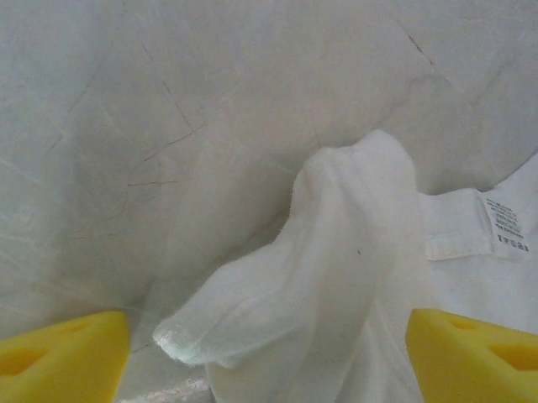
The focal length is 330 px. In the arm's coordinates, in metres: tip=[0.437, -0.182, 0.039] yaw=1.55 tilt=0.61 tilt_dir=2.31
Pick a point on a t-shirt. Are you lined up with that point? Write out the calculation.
T-shirt: at (336, 253)
Spot straight below the gripper: (267, 327)
Gap right in the picture ≈ 0.020 m
Gap up in the picture ≈ 0.020 m
Picture right, in the arm's axes = (cos(yaw), sin(yaw)) = (cos(1.55), sin(1.55)) = (0.021, 1.000)
Picture up, in the arm's axes = (-sin(yaw), cos(yaw)) = (-1.000, 0.021)
Move = gap right · picture right + gap up · picture up = 0.020 · (0.021, 1.000) + 0.020 · (-1.000, 0.021) = (-0.020, 0.020) m
New position = tip + move = (0.437, -0.182) + (-0.020, 0.020) = (0.417, -0.162) m
Distance to move = √((-0.020)² + 0.020²) = 0.028 m
Lined up (within 0.02 m)? 0.028 ≥ 0.02, so no
